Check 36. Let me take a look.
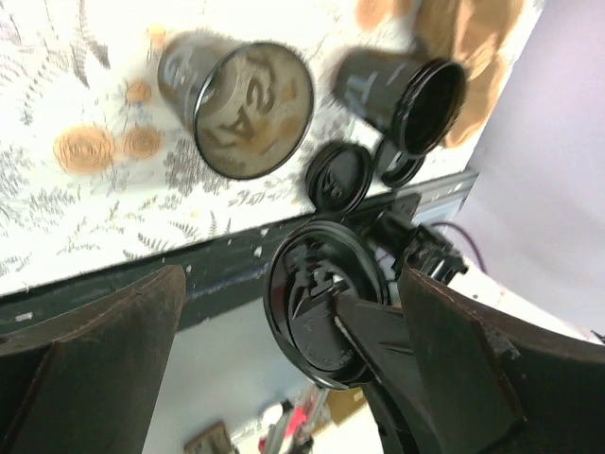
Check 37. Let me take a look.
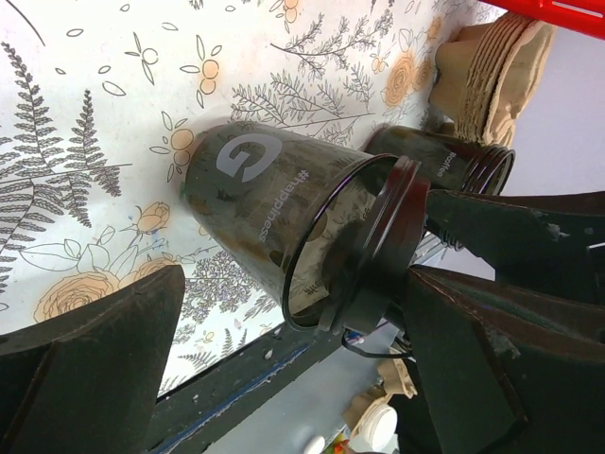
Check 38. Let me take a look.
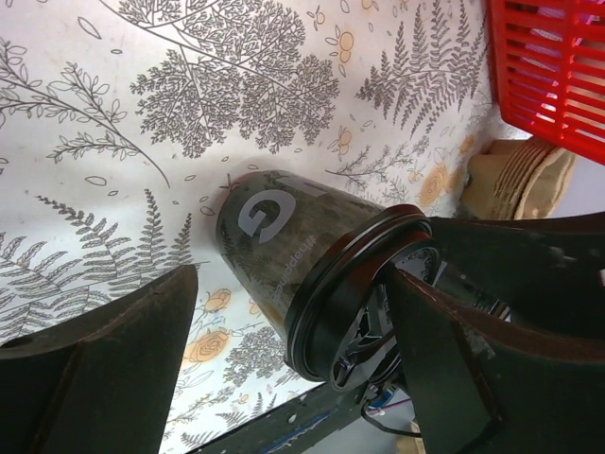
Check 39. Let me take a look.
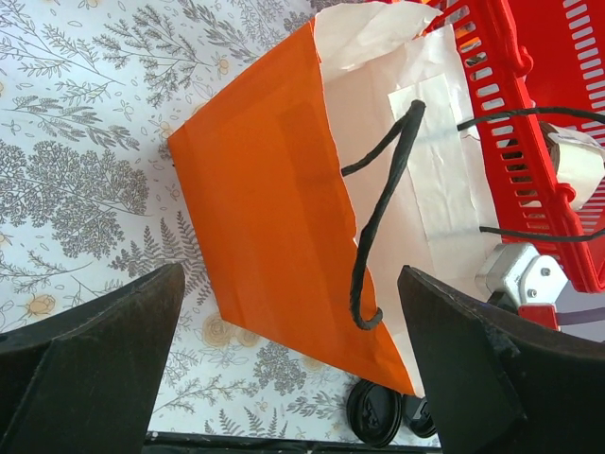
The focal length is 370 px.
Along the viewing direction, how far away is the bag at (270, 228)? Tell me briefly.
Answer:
The depth of the bag at (270, 228) is 28.0 cm.
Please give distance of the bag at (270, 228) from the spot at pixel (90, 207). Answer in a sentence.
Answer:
The actual distance between the bag at (270, 228) and the spot at pixel (90, 207) is close to 19.2 cm.
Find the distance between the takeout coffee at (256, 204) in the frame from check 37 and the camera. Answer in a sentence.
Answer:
Along the camera's viewing axis, the takeout coffee at (256, 204) in the frame from check 37 is 15.6 cm out.
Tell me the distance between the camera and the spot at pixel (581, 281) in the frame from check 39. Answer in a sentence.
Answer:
The estimated depth of the spot at pixel (581, 281) in the frame from check 39 from the camera is 42.4 cm.
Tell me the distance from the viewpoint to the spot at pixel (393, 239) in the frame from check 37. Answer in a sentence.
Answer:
From the lens, the spot at pixel (393, 239) in the frame from check 37 is about 13.4 cm away.
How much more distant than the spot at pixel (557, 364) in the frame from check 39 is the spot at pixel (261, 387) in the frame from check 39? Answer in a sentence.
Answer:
Behind the spot at pixel (557, 364) in the frame from check 39, at a greater camera distance, sits the spot at pixel (261, 387) in the frame from check 39, by 38.8 cm.
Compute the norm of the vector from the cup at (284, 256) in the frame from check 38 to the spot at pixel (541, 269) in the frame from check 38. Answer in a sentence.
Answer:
The real-world distance between the cup at (284, 256) in the frame from check 38 and the spot at pixel (541, 269) in the frame from check 38 is approximately 13.5 cm.
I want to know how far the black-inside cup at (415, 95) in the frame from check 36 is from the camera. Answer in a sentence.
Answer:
The camera is separated from the black-inside cup at (415, 95) in the frame from check 36 by 29.5 cm.
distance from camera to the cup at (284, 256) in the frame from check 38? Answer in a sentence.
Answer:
Measured from the camera, the cup at (284, 256) in the frame from check 38 is 15.6 cm away.
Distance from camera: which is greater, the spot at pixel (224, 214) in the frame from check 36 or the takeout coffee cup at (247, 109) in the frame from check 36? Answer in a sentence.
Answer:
From the camera's viewpoint, the farther of the spot at pixel (224, 214) in the frame from check 36 and the takeout coffee cup at (247, 109) in the frame from check 36 is the spot at pixel (224, 214) in the frame from check 36.
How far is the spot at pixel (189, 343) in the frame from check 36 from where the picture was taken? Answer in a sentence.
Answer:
The depth of the spot at pixel (189, 343) in the frame from check 36 is 47.6 cm.
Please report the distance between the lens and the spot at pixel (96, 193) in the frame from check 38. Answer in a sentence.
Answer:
The distance from the camera to the spot at pixel (96, 193) in the frame from check 38 is 16.2 cm.
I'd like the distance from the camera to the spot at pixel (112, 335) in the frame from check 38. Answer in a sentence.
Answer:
The spot at pixel (112, 335) in the frame from check 38 lies at roughly 8.0 cm from the camera.
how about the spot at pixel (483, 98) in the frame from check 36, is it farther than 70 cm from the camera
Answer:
no
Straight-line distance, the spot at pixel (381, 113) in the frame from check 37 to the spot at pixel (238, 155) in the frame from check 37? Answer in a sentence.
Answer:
Taking depth into account, the spot at pixel (381, 113) in the frame from check 37 and the spot at pixel (238, 155) in the frame from check 37 are 18.8 cm apart.
